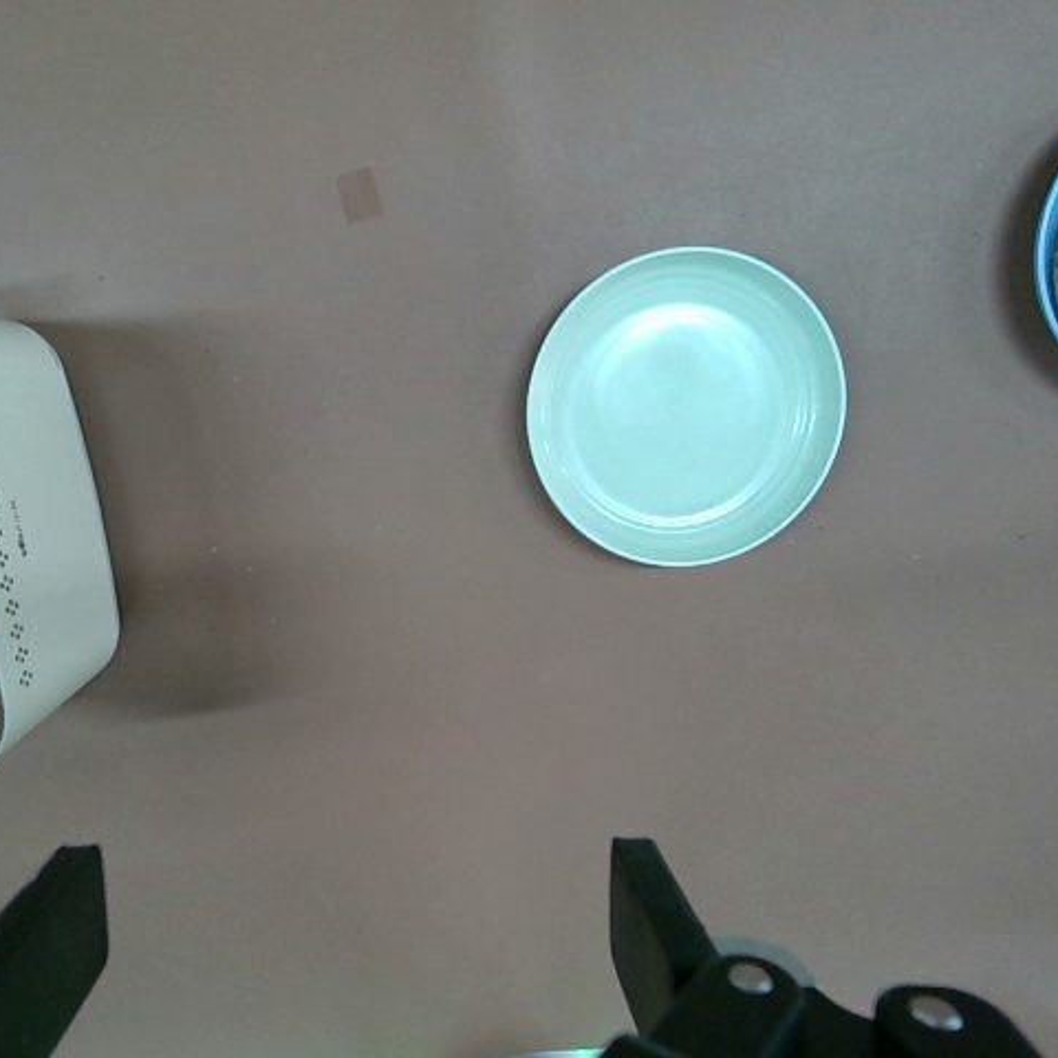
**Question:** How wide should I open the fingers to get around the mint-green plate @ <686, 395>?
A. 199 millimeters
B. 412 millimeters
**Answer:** A. 199 millimeters

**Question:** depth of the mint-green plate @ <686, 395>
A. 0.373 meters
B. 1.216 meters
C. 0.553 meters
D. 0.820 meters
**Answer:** C. 0.553 meters

